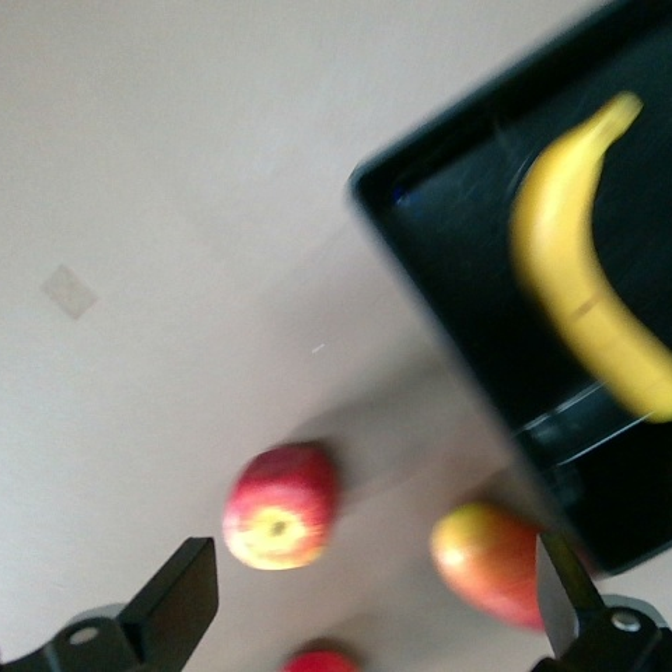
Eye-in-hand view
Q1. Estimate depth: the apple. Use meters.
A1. Roughly 0.312m.

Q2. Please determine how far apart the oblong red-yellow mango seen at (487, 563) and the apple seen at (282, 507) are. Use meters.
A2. Roughly 0.132m.

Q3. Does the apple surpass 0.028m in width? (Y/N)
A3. Y.

